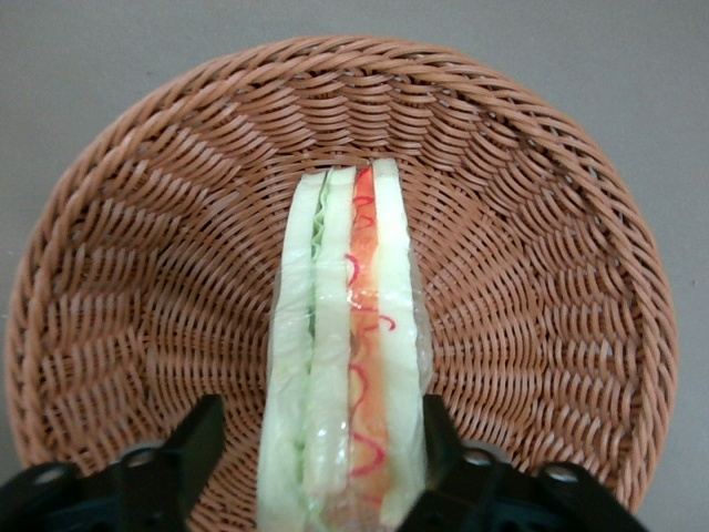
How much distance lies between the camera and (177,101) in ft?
0.56

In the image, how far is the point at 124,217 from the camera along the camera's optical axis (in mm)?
194

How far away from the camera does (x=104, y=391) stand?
0.21 meters

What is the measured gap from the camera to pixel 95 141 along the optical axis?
0.563 feet

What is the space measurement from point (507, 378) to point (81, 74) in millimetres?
274

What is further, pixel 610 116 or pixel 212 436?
pixel 610 116

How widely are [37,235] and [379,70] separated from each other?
0.509ft

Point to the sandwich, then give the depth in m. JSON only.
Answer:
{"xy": [349, 331], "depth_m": 0.147}

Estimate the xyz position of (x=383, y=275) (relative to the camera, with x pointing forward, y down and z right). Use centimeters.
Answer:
(15.6, 0.1, 1.0)

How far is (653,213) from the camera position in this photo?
0.791 feet

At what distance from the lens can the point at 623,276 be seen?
19.1cm

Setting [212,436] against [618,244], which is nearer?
[212,436]

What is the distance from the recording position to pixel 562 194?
19.2 centimetres

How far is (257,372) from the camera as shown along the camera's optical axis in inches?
9.07

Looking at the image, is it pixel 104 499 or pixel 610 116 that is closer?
pixel 104 499

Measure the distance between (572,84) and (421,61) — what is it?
110mm

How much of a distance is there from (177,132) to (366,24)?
0.12 metres

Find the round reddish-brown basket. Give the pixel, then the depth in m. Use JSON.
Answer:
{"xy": [133, 277], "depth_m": 0.214}

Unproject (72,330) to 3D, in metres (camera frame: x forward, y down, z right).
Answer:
(0.196, 0.027, -0.131)
